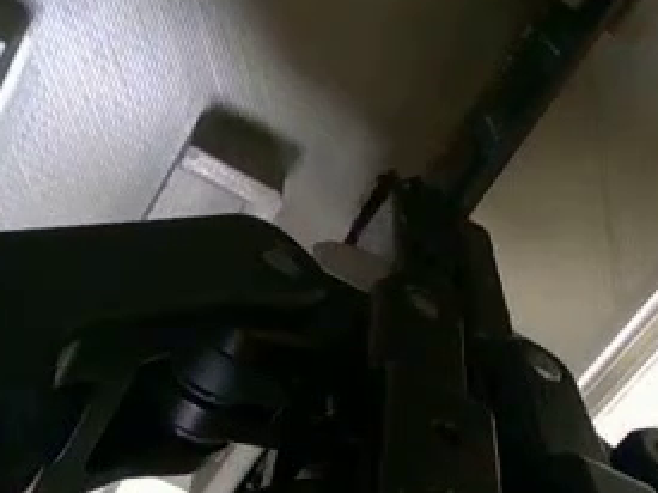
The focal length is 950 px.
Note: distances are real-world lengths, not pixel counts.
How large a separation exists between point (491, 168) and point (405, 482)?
0.083 m

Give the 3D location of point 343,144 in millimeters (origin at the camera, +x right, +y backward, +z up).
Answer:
(3, -160, 17)

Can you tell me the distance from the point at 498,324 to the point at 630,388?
0.086 meters

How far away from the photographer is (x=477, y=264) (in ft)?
0.436

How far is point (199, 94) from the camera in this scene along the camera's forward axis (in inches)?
6.13

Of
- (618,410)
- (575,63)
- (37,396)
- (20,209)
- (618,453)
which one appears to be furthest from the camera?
(618,410)

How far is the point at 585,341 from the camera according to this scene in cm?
18.0

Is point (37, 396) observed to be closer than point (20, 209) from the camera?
Yes

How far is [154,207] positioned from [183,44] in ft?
0.090

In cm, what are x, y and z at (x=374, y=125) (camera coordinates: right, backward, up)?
(0.8, -15.9, 2.0)

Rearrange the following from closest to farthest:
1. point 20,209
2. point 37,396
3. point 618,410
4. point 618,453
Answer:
point 37,396 → point 618,453 → point 20,209 → point 618,410

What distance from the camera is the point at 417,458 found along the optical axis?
8.4 centimetres

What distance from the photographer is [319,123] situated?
15.8 cm

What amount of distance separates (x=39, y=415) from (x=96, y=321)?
0.046ft

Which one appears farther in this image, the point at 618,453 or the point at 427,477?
the point at 618,453

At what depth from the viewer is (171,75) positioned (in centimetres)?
15.4

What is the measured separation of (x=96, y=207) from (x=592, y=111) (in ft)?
0.280

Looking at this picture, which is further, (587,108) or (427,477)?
(587,108)

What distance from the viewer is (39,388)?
7.9 cm

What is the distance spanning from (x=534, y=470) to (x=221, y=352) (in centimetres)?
3.6

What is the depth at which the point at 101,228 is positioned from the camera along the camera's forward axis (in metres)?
0.101

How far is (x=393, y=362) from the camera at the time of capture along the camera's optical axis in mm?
101

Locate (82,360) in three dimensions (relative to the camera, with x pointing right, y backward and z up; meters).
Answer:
(-0.023, -0.089, -0.011)
